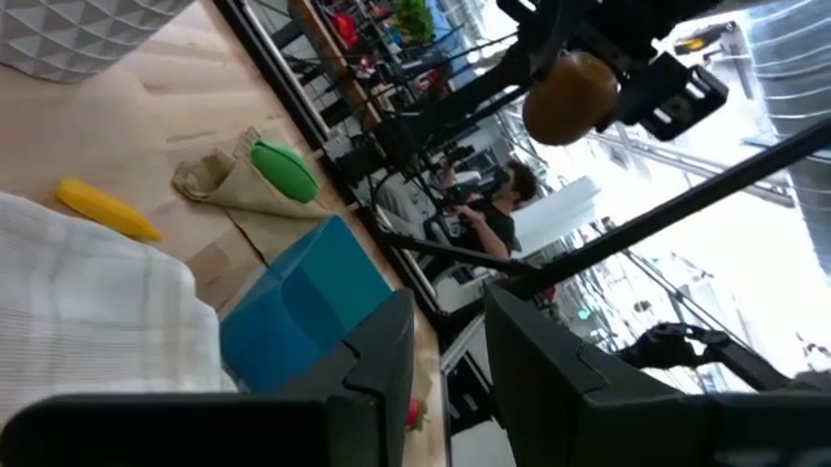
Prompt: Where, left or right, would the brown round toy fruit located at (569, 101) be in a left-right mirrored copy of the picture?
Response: Left.

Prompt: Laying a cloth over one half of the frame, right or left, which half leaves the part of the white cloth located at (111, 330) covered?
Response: Left.

